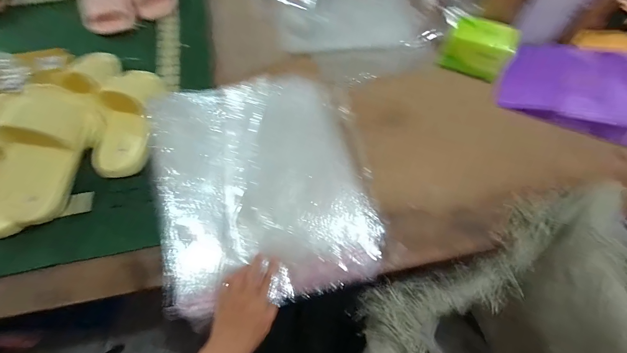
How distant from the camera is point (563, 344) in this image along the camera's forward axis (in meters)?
0.439

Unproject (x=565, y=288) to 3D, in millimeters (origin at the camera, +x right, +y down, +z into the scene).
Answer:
(388, 172, 427)

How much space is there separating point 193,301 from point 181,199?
6.08 inches

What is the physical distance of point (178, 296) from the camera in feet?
1.314

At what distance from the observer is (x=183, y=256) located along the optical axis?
0.417 m

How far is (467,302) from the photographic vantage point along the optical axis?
0.465 meters

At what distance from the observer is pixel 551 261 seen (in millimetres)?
457

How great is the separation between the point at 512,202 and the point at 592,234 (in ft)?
0.368

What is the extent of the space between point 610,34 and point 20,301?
1.377 metres

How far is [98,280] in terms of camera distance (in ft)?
1.445

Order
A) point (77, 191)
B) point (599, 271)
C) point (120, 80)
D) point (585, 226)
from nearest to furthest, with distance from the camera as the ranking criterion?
point (599, 271) → point (585, 226) → point (77, 191) → point (120, 80)

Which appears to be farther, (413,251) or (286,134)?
(286,134)

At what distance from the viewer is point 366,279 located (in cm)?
44.2

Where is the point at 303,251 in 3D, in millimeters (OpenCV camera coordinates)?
(-16, 124, 457)

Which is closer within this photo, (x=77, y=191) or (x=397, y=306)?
(x=397, y=306)

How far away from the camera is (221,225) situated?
1.509 feet

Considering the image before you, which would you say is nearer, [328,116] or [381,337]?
[381,337]

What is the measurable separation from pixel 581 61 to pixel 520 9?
0.181m

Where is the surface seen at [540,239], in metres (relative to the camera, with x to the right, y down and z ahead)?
(0.380, 0.105, 0.462)

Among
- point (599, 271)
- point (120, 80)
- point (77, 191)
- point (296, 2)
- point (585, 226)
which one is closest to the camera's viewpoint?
point (599, 271)

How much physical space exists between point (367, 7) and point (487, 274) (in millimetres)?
637

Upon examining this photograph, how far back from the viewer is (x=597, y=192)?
0.470 metres

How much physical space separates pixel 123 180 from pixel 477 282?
0.646m
